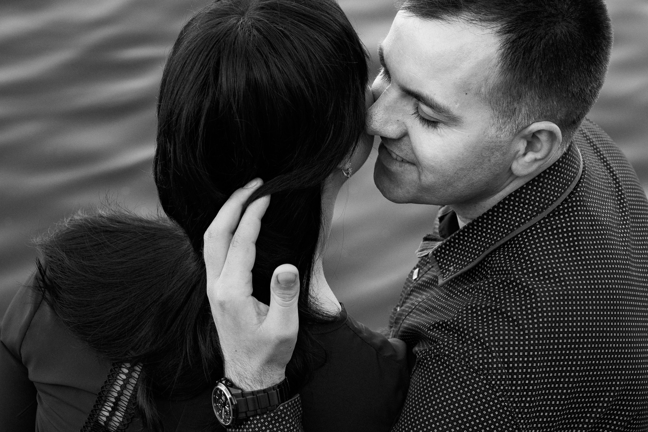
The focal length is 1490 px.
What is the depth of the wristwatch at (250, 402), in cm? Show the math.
Edge pixels: (211, 398), (288, 398)
True size: about 6.8 cm
Size in pixels = 288 - 211 = 77 px
Distance from the camera = focal length * true size / size in pixels = 1490 * 6.8 / 77 = 131.6 cm
